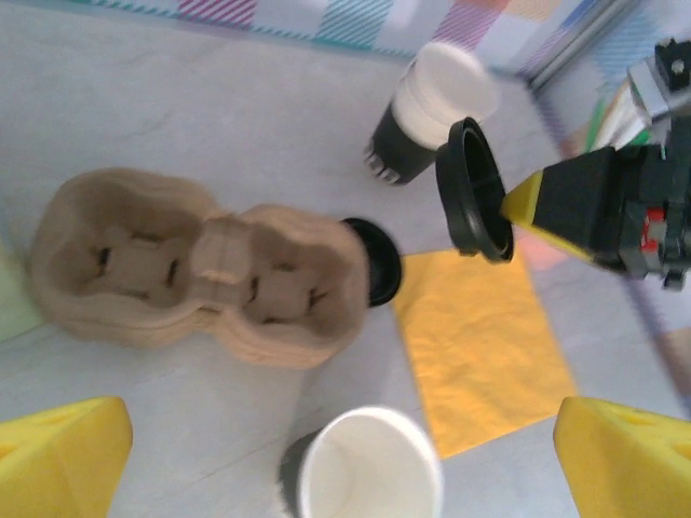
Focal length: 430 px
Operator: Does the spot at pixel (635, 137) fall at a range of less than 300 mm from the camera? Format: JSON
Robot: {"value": false}
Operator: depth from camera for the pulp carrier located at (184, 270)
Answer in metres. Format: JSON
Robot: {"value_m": 0.288}
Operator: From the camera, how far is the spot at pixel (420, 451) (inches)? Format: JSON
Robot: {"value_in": 10.4}
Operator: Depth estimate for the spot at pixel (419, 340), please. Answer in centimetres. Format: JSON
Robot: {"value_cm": 41.8}
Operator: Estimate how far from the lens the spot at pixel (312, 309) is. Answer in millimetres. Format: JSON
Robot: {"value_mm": 335}
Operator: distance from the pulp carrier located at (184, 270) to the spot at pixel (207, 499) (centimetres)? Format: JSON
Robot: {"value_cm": 16.4}
